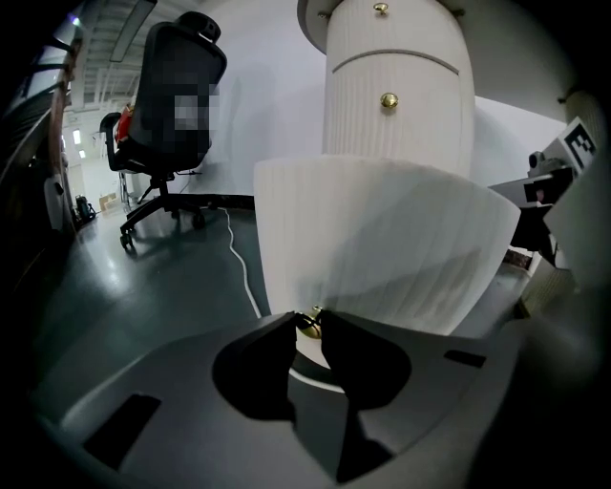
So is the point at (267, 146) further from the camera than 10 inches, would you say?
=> Yes
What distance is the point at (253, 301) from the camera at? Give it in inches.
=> 10.8 inches
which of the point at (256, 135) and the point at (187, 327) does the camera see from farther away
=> The point at (256, 135)
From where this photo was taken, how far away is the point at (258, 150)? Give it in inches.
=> 27.7 inches
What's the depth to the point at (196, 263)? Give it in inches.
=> 14.9 inches
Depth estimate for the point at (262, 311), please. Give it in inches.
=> 10.2 inches
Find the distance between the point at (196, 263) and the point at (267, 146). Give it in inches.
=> 26.4 inches
